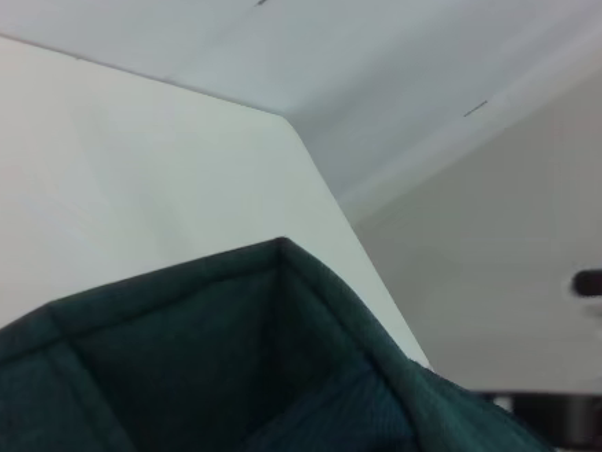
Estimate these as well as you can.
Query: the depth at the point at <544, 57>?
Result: About 1.111 m.
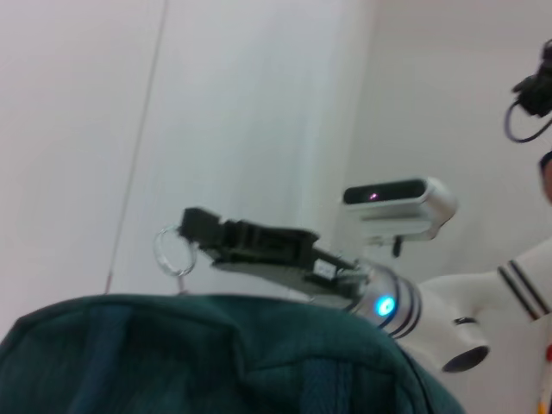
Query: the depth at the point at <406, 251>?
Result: About 1.360 m.
